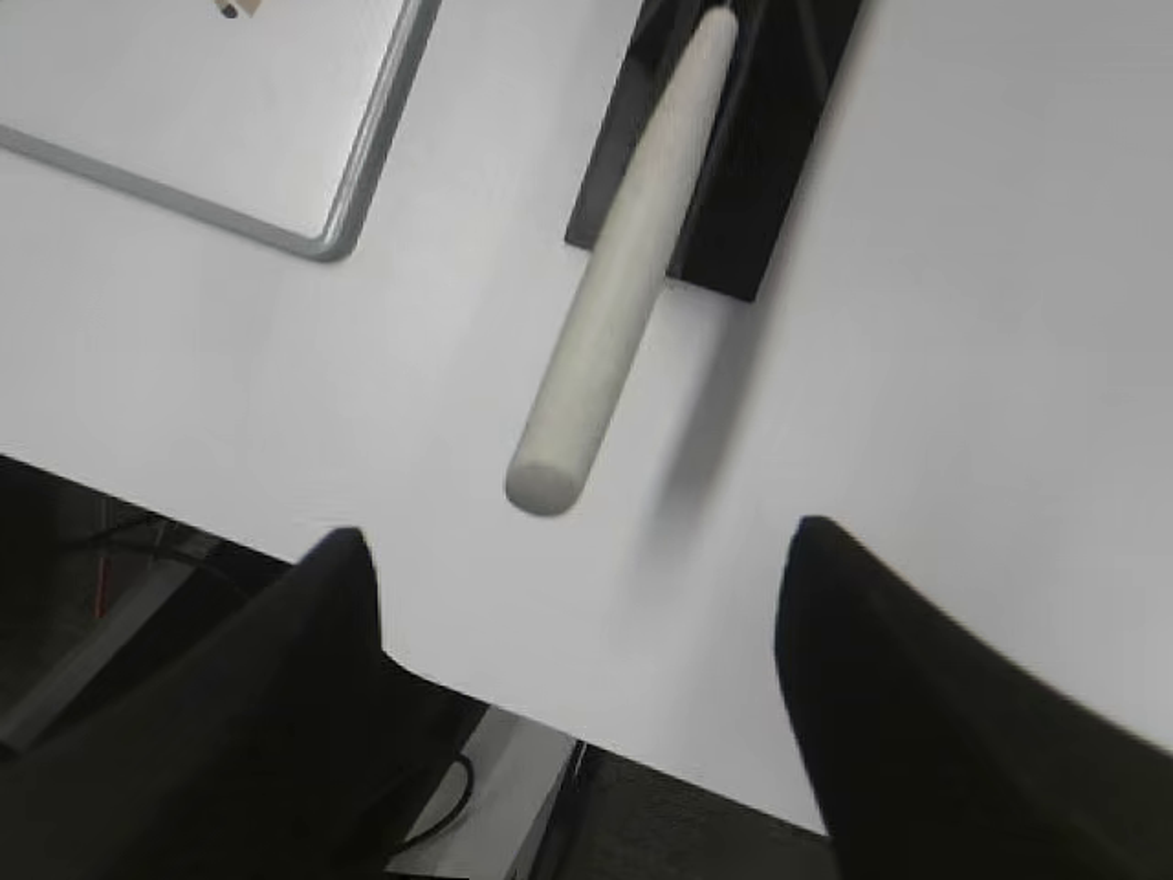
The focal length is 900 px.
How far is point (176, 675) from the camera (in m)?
0.08
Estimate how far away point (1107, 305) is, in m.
0.34
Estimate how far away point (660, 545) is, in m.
0.36
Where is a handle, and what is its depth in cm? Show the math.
Pixel: (620, 285)
Opposite edges: (597, 248), (663, 273)
Span in pixels = √((663 - 597)² + (273 - 248)²) = 71 px
Actual span ≈ 1.8 cm
Distance = focal length × actual span / span in pixels = 900 × 1.8 / 71 = 22.8 cm
